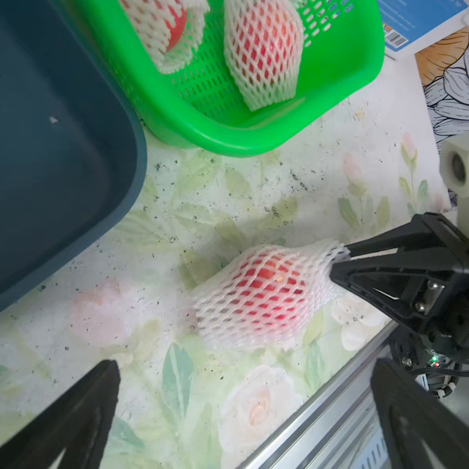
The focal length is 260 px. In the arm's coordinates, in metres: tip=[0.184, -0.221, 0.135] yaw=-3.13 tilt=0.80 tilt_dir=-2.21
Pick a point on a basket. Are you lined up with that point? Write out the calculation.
Basket: pixel (190, 106)
Going straight down, the gripper lands at: (160, 317)
Gap right in the image ≈ -0.013 m (measured in the arm's xy plane; from this camera angle, the point appears right of the landing spot)
Gap up in the image ≈ 0.112 m
Image right, in the arm's axes = (cos(yaw), sin(yaw)) = (cos(-3.13), sin(-3.13)) = (-1.000, -0.012)
Image up, in the arm's axes = (-sin(yaw), cos(yaw)) = (0.012, -1.000)
Move = gap right * image right + gap up * image up = -0.013 * (-1.000, -0.012) + 0.112 * (0.012, -1.000) = (0.014, -0.112) m
New position = tip + move = (0.184, -0.221) + (0.014, -0.112) = (0.198, -0.333) m
Length of the move = sqrt(0.014^2 + (-0.112)^2) = 0.113 m
Lined up (within 0.02 m)? 0.113 >= 0.02, so no
